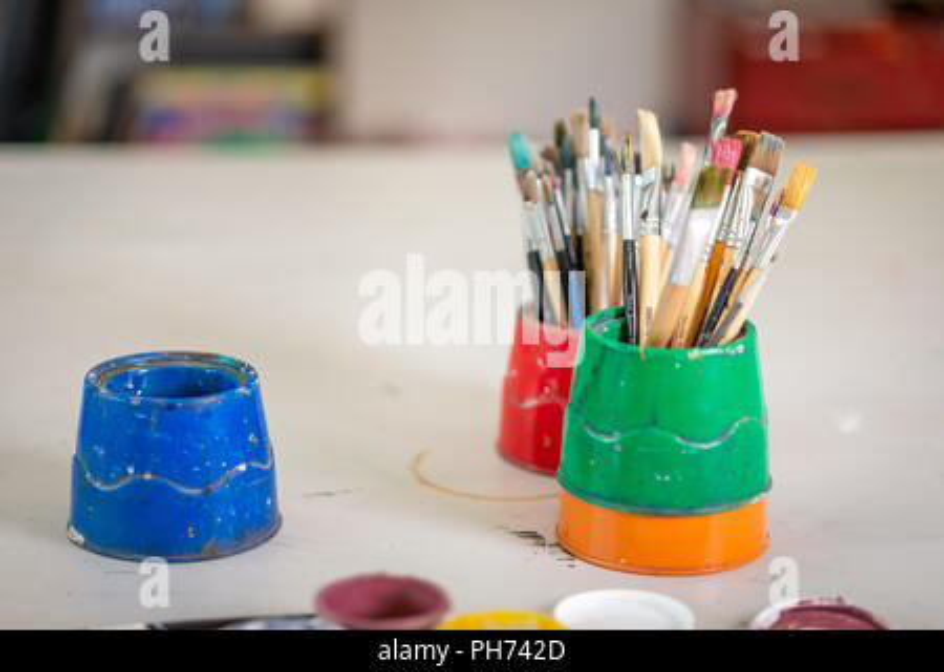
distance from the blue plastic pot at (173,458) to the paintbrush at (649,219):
243 mm
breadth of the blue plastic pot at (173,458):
93 mm
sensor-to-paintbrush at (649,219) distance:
929 mm
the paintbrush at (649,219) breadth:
10 mm
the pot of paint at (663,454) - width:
94 mm
